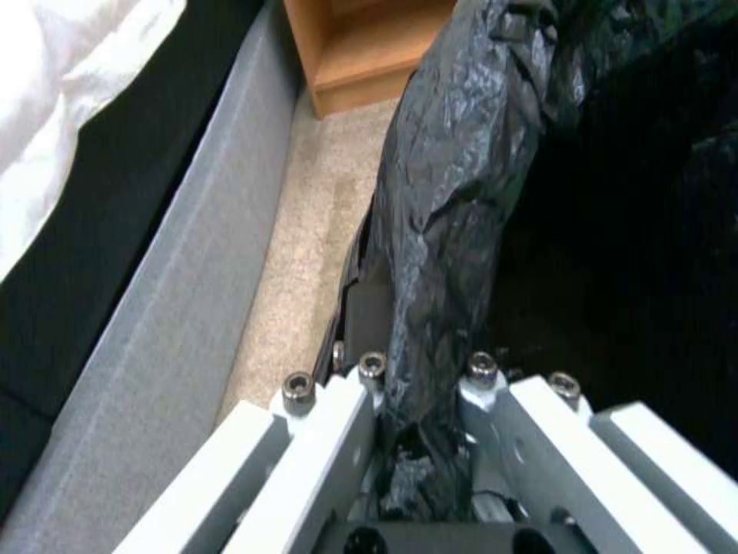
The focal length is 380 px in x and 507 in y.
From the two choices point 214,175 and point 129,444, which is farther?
point 214,175

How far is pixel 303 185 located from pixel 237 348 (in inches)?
12.46

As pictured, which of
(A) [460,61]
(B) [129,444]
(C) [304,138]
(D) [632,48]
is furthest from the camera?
(C) [304,138]

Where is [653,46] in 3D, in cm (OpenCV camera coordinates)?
(10.7, -6.5, 14.0)

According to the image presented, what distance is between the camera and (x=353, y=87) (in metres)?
0.890

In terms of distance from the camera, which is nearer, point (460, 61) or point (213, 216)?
point (460, 61)

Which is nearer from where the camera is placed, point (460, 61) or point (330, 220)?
point (460, 61)

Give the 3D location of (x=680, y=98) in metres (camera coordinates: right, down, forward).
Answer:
(0.132, -0.056, 0.157)

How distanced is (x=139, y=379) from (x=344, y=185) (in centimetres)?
46.7

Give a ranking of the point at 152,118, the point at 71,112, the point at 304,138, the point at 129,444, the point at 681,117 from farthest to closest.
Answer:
the point at 304,138
the point at 152,118
the point at 129,444
the point at 71,112
the point at 681,117

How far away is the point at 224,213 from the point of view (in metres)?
0.615

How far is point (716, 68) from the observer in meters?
0.148

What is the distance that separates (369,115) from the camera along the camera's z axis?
2.916 ft

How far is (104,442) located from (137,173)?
0.254 metres

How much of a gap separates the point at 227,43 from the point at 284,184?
23.3 cm

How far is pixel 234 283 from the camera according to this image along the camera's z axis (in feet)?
2.047

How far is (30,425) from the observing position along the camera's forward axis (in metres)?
0.354

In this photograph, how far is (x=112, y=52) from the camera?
39.9 cm

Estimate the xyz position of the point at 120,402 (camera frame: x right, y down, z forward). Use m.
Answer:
(-0.278, 0.106, 0.417)

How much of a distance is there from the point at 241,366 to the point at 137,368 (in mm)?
181

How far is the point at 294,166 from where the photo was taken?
860 mm

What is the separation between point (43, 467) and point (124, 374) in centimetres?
9.3

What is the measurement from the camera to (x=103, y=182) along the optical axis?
17.43 inches
